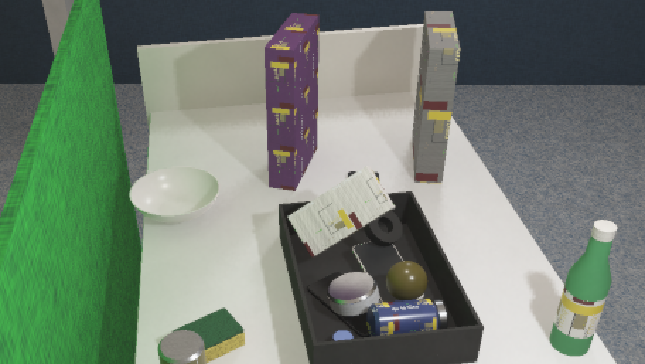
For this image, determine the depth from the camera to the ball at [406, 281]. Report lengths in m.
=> about 1.16 m
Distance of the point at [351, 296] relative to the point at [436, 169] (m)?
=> about 0.48 m
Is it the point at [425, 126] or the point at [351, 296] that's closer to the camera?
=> the point at [351, 296]
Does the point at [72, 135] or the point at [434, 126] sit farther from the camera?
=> the point at [434, 126]
